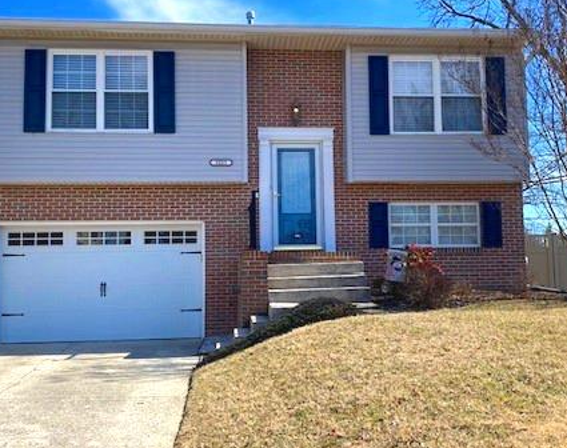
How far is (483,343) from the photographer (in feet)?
21.8

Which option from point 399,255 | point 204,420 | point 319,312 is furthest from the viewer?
point 399,255

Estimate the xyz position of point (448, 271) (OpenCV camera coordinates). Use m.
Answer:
(3.10, 0.89, 12.33)

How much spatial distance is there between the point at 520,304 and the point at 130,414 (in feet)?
18.9

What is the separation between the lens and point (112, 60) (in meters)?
12.2

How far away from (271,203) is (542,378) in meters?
7.47

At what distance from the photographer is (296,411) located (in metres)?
5.49

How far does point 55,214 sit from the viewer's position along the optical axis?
1221 cm

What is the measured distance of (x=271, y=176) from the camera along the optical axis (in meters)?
12.5

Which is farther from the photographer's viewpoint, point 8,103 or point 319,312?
point 8,103

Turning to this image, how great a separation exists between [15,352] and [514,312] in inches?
307

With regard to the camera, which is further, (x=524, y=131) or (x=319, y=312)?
(x=524, y=131)

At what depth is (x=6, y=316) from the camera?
40.0ft

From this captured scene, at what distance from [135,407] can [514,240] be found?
332 inches

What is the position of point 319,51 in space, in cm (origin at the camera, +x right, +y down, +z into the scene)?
(70, -332, 1278)

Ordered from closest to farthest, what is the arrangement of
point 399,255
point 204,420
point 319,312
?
point 204,420
point 319,312
point 399,255

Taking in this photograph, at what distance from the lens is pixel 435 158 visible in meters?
12.3

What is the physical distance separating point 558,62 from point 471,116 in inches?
95.6

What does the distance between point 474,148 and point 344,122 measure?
98.3 inches

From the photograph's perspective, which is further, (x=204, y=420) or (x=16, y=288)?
(x=16, y=288)

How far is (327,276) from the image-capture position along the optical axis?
422 inches

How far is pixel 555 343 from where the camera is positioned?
656 cm

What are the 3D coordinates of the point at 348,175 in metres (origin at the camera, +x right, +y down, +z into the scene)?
(1.21, -0.90, 12.27)
